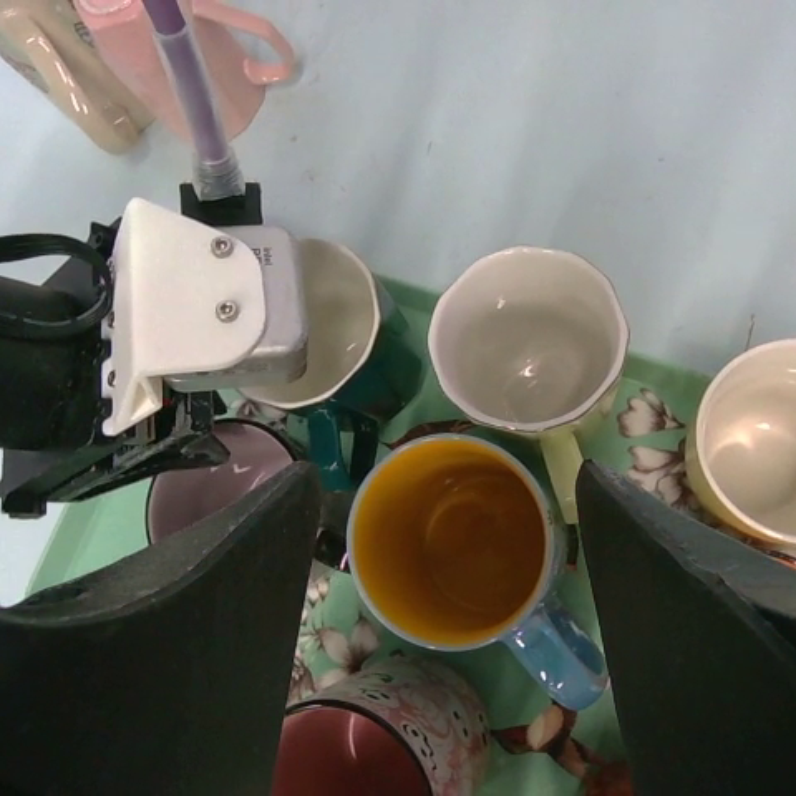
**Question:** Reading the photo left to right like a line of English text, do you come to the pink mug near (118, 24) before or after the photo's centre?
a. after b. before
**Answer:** b

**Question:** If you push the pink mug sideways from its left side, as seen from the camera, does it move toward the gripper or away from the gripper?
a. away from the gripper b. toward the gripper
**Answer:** b

